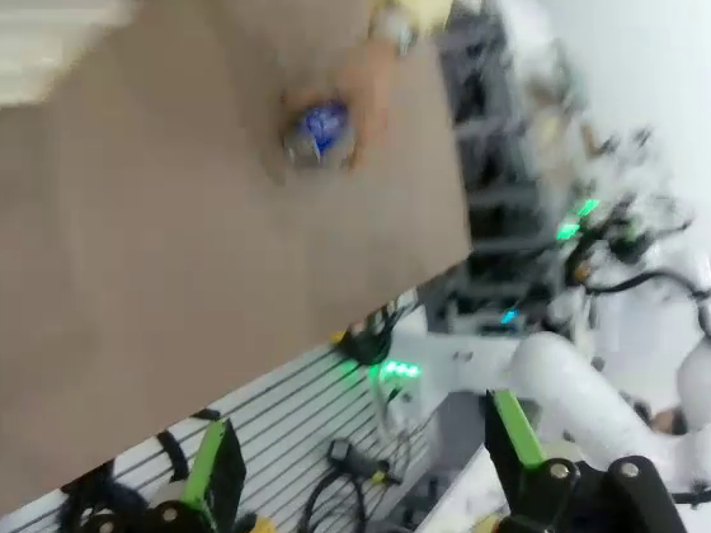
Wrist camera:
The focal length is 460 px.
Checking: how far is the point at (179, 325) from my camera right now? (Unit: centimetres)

~47 cm

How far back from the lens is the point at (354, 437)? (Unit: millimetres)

~842 mm

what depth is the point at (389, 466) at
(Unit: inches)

~36 in

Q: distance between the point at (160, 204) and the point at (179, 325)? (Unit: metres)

~0.13 m

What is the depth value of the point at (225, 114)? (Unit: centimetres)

~53 cm

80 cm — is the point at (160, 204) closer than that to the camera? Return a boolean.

true

